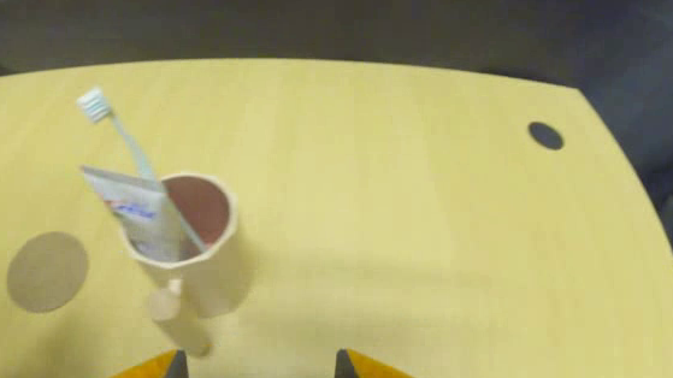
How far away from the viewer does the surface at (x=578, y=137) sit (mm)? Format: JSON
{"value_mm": 488}
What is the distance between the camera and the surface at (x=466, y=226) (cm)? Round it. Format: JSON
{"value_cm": 36}
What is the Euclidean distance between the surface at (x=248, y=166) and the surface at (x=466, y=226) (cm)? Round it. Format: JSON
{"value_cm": 23}
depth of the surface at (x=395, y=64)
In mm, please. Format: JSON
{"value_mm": 567}
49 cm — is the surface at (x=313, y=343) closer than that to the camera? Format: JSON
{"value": true}
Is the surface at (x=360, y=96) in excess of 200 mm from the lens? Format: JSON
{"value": true}
